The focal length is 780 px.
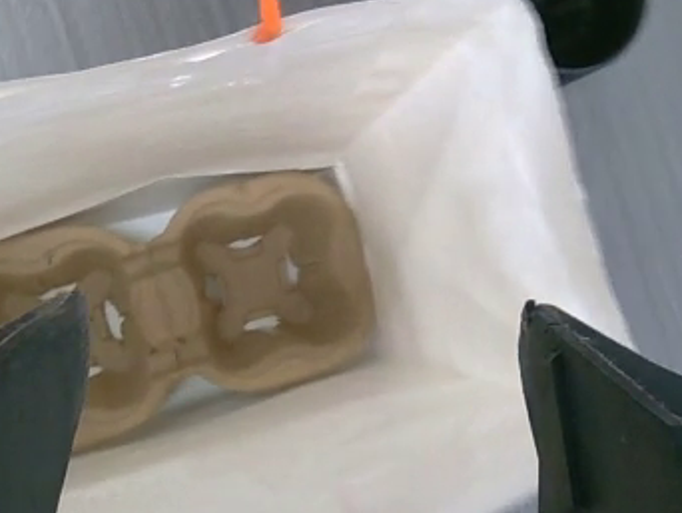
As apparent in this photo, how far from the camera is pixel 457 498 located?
0.189 metres

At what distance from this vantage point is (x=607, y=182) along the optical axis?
1.641 ft

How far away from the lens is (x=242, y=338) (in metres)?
0.432

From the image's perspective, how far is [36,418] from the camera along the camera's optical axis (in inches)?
4.75

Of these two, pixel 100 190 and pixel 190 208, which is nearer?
pixel 100 190

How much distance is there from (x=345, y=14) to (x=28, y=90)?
7.7 centimetres

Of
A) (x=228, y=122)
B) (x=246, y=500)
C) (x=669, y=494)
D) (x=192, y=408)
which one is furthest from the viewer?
(x=192, y=408)

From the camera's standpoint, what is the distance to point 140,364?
0.401 meters

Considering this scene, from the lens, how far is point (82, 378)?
0.475ft

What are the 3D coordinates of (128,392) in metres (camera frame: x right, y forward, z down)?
(-0.108, 0.398, 0.069)

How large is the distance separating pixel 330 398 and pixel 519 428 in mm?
142

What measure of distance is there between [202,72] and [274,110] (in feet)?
0.274

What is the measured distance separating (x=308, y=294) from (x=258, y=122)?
0.543ft

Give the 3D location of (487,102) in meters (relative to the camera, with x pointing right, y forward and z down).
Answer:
(0.041, 0.220, -0.043)

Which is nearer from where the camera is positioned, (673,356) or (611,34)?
(611,34)

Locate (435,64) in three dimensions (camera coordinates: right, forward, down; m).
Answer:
(0.030, 0.250, -0.062)

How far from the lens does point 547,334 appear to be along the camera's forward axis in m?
0.132

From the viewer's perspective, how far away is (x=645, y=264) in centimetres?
50.3

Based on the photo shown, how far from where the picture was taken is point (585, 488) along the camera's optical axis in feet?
0.376

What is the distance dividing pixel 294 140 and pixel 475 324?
0.395 ft

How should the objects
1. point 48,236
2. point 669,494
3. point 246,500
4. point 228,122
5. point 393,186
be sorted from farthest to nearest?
point 48,236 → point 393,186 → point 228,122 → point 246,500 → point 669,494

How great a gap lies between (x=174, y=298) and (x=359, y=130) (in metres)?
0.128

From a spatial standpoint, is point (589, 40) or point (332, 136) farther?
point (589, 40)
